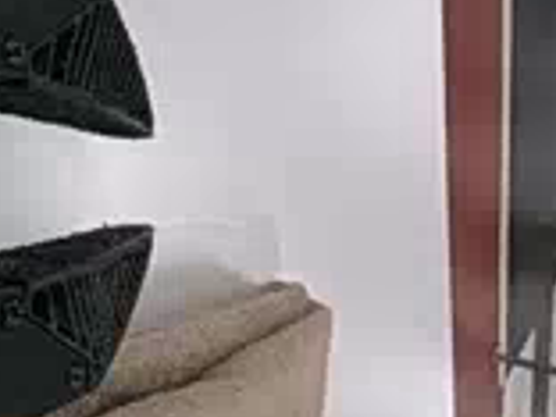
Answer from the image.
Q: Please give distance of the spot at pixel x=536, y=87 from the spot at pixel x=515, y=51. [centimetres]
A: 39.0
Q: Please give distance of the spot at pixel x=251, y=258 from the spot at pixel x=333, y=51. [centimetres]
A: 11.3
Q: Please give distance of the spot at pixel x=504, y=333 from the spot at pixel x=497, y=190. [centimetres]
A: 85.3
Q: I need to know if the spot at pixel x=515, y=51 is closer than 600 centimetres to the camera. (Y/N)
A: Y
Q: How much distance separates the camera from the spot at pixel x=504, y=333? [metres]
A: 3.809
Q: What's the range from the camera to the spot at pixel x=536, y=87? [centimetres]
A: 356.9
